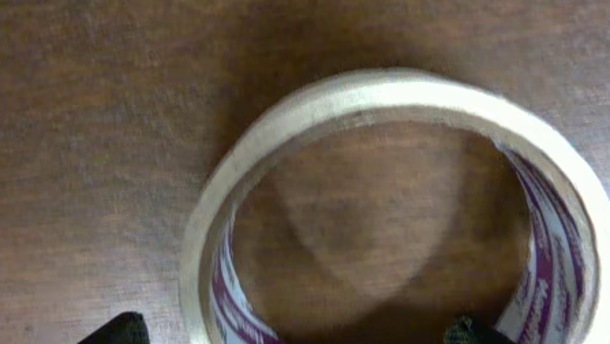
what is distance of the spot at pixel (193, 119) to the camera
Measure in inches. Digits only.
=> 4
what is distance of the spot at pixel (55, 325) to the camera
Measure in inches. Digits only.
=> 5
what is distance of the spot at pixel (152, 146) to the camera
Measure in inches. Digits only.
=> 4
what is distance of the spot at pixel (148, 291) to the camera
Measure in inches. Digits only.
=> 5
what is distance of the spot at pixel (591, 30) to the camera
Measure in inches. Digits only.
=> 4
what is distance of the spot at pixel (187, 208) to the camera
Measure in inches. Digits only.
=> 5
